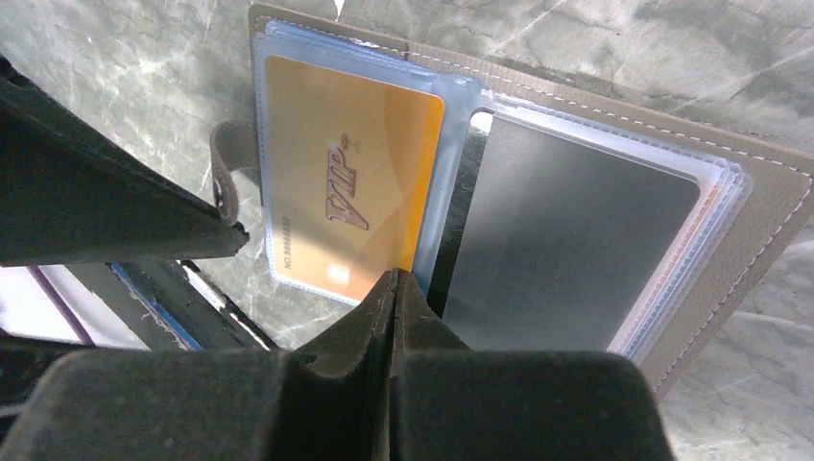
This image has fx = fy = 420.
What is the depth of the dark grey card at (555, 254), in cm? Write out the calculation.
Physical size ≈ 5.6 cm
Endpoints: (447, 220), (645, 284)
Size in pixels = sqrt((645 - 447)^2 + (284 - 220)^2) = 208 px
Depth = focal length * physical size / size in pixels = 420 * 5.6 / 208 = 11.3 cm
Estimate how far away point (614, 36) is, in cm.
9.5
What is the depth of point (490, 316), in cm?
13.0
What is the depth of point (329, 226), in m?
0.147
